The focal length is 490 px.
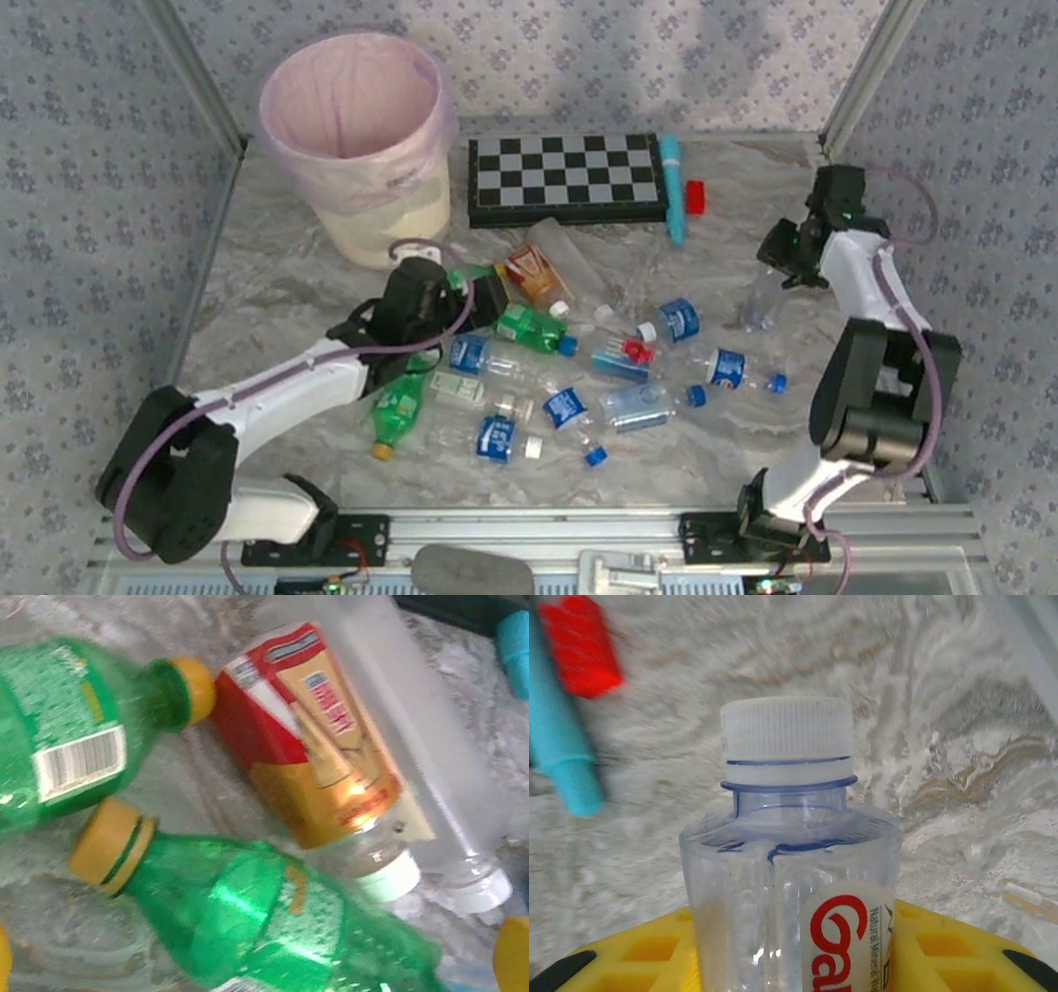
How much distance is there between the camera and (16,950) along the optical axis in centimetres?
17.4

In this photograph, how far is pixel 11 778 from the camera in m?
0.136

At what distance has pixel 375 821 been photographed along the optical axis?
22.2 centimetres

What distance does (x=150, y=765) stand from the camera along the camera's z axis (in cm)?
22.0

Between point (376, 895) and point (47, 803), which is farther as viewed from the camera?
point (376, 895)

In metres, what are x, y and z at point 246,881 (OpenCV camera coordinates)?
(-0.006, 0.030, 0.168)

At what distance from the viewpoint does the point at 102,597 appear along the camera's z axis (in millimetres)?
226

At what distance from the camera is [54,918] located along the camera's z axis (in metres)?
0.183

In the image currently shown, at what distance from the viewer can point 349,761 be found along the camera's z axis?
0.681 ft

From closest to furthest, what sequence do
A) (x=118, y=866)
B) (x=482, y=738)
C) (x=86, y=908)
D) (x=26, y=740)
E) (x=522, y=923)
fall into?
(x=522, y=923) → (x=26, y=740) → (x=118, y=866) → (x=86, y=908) → (x=482, y=738)

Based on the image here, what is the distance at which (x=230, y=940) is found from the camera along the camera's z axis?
0.163 m

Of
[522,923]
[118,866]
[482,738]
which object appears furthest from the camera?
[482,738]

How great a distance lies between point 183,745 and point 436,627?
251 millimetres

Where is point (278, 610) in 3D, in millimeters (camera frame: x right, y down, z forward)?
(7, -97, 253)

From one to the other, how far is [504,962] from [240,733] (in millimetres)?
147

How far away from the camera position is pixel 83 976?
0.604 ft

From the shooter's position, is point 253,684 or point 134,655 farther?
point 134,655

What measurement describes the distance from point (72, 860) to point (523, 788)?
347mm

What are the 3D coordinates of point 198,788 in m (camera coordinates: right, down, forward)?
(-0.032, -0.002, 0.230)

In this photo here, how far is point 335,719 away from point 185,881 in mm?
94

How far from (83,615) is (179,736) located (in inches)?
2.85

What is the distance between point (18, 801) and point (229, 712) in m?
0.100
